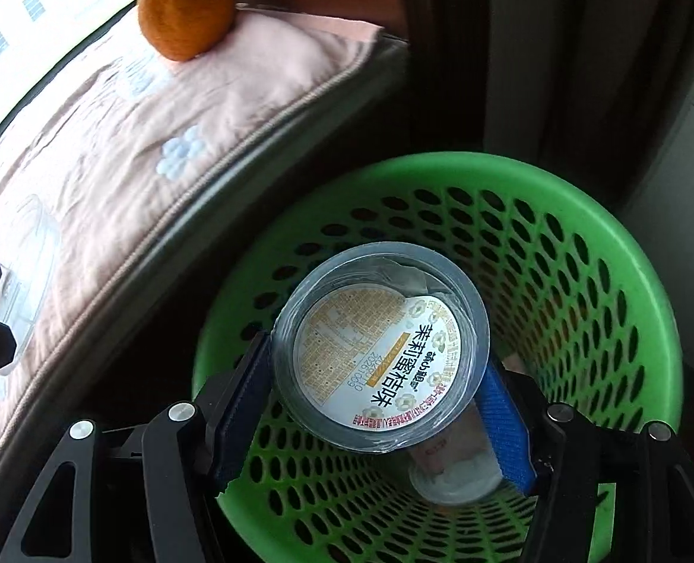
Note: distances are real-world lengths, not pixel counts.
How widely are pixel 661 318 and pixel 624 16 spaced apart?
0.402 meters

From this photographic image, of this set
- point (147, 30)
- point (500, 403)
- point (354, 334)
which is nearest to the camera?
point (500, 403)

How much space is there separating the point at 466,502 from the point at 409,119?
33.9 centimetres

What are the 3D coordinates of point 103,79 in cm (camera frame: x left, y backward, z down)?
(33.6, -35.4, -25.8)

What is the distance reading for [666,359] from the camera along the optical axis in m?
0.125

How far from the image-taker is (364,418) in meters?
0.105

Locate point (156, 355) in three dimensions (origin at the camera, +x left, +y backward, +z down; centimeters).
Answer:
(13.2, -22.6, 5.3)

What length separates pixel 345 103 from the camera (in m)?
0.214

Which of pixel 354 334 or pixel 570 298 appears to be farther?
pixel 570 298

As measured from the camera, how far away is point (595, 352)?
0.669 feet

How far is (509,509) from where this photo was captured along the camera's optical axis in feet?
0.718

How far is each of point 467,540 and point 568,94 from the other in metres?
0.591

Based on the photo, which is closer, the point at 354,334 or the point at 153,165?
the point at 354,334

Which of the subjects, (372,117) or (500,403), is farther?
(372,117)

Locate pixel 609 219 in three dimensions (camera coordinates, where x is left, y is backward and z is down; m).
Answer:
(-0.150, -0.168, -0.032)

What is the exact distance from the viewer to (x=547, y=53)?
14.65 inches

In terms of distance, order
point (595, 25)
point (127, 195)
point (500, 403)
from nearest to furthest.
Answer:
point (500, 403) → point (127, 195) → point (595, 25)

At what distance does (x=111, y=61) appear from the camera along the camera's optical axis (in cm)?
37.6

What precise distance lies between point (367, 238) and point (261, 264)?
84 mm

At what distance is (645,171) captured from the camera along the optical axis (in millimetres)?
344

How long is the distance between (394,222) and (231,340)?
0.143 meters

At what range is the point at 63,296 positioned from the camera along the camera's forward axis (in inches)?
7.39

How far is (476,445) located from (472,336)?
25.9 cm
